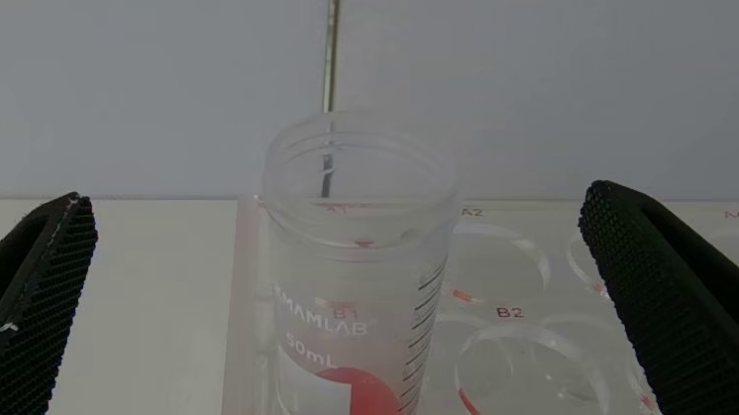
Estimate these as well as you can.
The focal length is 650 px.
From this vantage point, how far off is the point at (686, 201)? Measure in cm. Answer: 32.3 centimeters.
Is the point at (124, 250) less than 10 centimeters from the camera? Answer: No.
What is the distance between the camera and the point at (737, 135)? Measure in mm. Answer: 304 millimeters.
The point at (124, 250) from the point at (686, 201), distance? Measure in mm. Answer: 257 millimeters.
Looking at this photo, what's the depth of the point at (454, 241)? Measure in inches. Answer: 10.8 inches.
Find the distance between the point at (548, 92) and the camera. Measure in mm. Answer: 277 millimeters.
